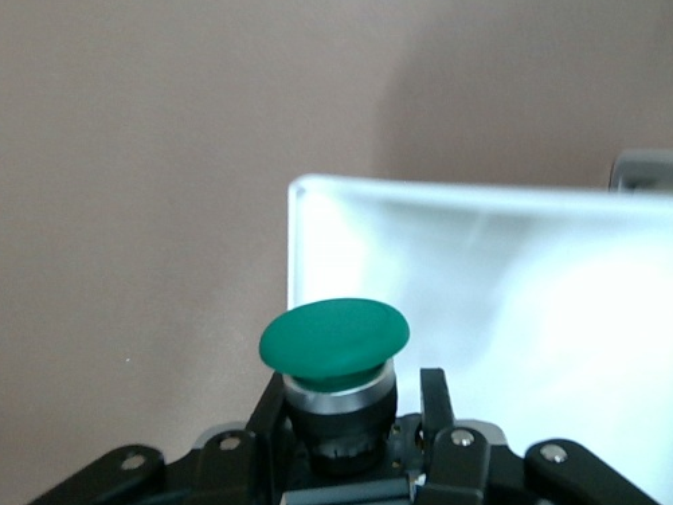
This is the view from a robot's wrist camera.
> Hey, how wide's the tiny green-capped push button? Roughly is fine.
36 mm.
